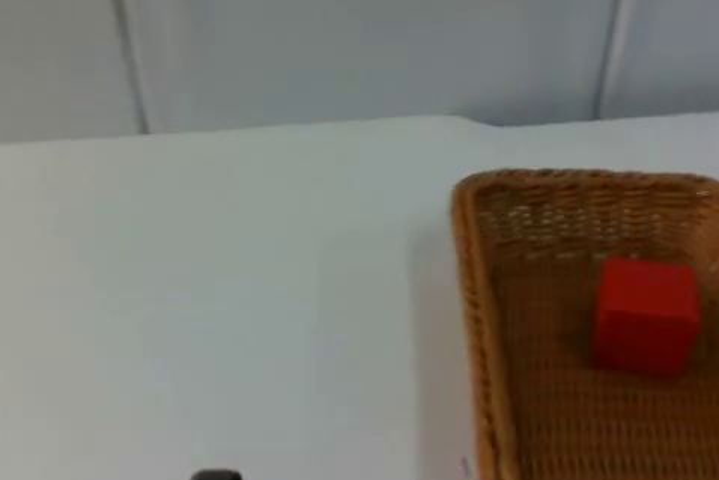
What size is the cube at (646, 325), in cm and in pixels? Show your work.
Real size ≈ 6.4 cm
Edges: (641, 372), (654, 262)
Size in pixels = √((654 − 641)² + (372 − 262)²) = 111 px
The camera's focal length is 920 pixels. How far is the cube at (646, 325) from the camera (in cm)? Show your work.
Distance from the camera = focal length × real size ÷ size in pixels = 920 × 6.4 ÷ 111 = 53.0 cm
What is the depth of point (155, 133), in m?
0.80
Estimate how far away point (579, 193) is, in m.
0.61
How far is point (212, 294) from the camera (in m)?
0.64
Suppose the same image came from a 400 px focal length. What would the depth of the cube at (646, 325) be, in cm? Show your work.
Distance from the camera = focal length × real size ÷ size in pixels = 400 × 6.4 ÷ 111 = 23.1 cm
